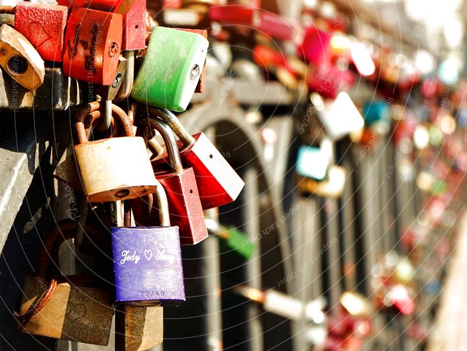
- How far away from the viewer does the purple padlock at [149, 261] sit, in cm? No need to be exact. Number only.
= 52
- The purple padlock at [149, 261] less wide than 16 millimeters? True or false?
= false
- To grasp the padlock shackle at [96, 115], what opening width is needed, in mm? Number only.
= 29
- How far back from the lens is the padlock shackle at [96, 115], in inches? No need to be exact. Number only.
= 21
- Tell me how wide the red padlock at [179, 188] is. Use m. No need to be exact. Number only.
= 0.03
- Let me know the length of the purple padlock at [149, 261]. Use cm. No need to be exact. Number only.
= 6
